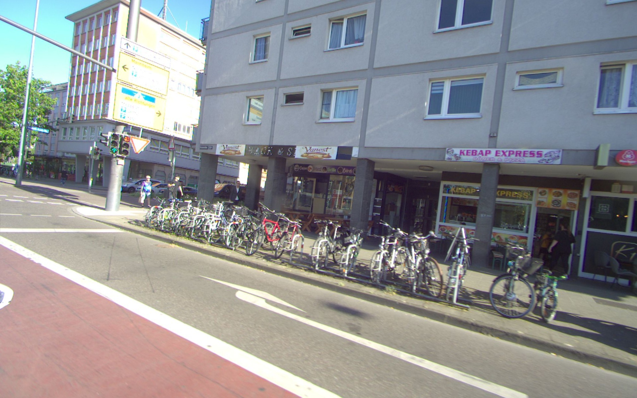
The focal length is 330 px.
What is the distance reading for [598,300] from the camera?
7.37m

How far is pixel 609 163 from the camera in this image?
25.9 ft

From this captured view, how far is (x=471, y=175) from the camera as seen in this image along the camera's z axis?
41.0ft

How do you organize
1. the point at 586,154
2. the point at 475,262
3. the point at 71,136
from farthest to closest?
the point at 71,136 > the point at 475,262 > the point at 586,154

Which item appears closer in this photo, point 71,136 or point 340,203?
point 340,203

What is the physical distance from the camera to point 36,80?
44514 millimetres

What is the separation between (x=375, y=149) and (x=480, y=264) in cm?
507

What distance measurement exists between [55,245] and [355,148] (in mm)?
9224

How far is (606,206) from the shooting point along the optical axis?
10369 mm

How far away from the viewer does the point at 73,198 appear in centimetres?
1798

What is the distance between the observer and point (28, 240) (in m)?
6.82

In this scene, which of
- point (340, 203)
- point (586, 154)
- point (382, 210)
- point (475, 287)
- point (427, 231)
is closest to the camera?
point (475, 287)

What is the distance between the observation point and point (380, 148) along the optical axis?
11774mm

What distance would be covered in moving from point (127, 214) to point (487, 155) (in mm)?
13584

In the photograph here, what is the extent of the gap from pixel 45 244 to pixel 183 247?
279 centimetres

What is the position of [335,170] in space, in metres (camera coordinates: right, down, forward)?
(0.76, -1.70, 15.69)

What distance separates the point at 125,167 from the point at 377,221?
39818mm

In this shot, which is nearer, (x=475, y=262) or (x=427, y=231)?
(x=475, y=262)

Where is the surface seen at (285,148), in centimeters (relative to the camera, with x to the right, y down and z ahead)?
(-148, -248, 1413)

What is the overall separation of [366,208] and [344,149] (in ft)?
7.63

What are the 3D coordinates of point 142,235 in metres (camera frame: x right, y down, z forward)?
(-5.14, 0.78, 9.49)

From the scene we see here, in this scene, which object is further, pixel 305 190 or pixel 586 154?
pixel 305 190

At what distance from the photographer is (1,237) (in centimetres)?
674
